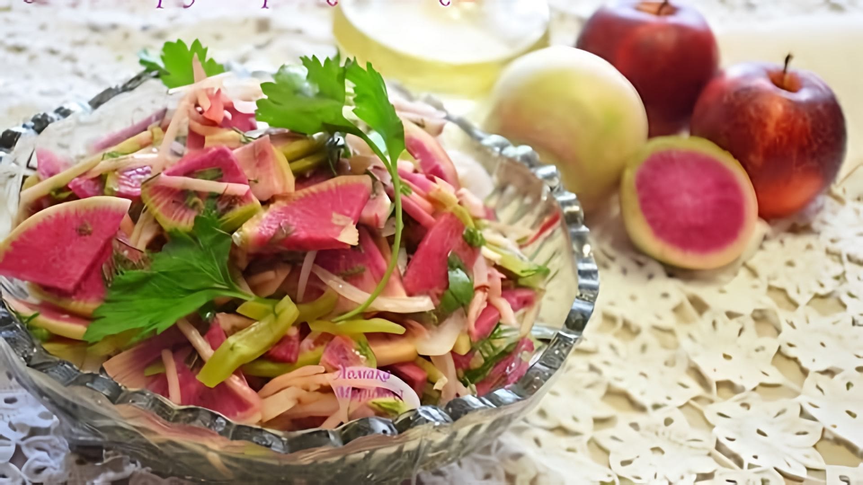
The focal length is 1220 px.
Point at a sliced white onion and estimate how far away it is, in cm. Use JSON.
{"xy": [379, 300], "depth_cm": 41.1}
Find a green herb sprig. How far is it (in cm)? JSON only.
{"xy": [328, 116], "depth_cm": 42.0}
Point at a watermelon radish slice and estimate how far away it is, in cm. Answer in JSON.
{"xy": [310, 218], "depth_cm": 40.8}
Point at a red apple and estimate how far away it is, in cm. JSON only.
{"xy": [775, 130], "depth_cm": 54.7}
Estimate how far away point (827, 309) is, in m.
0.516
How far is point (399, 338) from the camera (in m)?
0.413
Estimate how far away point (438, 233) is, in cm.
42.9
